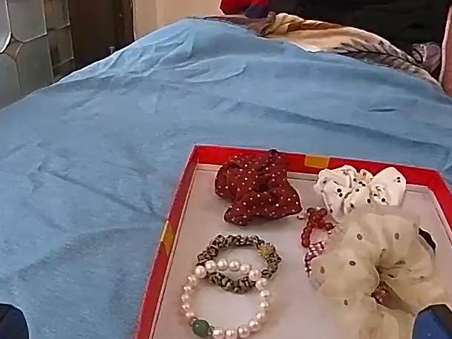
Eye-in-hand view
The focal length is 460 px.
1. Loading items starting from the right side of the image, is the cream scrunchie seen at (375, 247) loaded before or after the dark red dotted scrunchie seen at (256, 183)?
Before.
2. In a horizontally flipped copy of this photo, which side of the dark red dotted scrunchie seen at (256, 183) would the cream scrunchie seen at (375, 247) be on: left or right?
Left.
